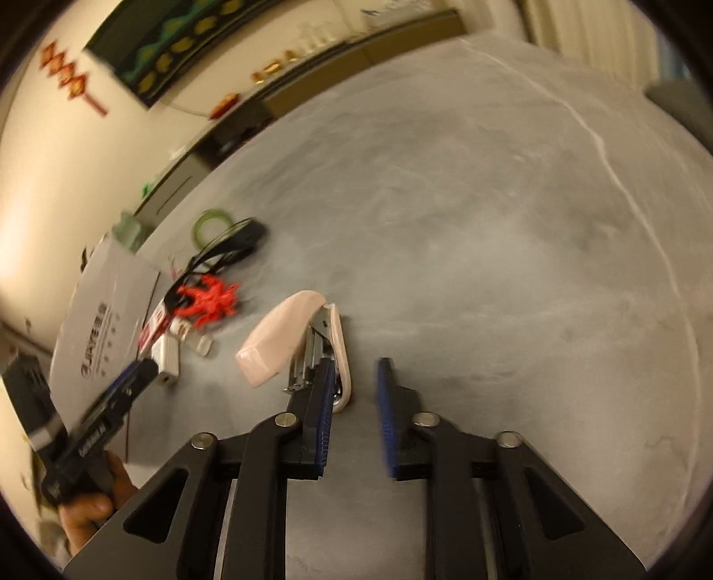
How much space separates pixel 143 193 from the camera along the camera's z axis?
1394mm

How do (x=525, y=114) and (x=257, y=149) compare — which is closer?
(x=525, y=114)

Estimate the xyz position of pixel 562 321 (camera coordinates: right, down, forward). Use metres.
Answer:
(0.095, 0.012, 0.098)

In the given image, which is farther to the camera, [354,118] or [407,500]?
[354,118]

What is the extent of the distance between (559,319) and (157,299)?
0.446 metres

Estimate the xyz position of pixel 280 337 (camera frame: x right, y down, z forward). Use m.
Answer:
(-0.031, 0.018, 0.115)

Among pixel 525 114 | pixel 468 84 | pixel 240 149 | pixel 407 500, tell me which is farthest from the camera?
pixel 240 149

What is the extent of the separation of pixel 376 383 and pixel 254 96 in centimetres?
148.8

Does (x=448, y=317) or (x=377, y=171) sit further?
(x=377, y=171)

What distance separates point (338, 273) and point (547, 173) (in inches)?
6.08

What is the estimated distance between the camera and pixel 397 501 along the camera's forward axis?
0.321 ft

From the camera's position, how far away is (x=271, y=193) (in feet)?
0.904

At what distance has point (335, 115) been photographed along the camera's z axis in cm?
30.8

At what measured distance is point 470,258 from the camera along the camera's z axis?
0.444 feet

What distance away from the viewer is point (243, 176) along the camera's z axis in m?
0.355

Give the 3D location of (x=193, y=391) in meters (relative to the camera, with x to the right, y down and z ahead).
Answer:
(-0.137, 0.082, 0.197)

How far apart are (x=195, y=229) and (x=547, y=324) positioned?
28.8 cm

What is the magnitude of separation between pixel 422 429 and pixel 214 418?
0.167 meters

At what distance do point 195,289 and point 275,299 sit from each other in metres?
0.102

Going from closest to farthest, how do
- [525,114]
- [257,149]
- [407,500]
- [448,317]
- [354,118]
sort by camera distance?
[407,500], [448,317], [525,114], [354,118], [257,149]

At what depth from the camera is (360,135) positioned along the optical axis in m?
0.248

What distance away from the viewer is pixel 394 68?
1.053 feet

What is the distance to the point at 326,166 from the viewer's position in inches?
9.72
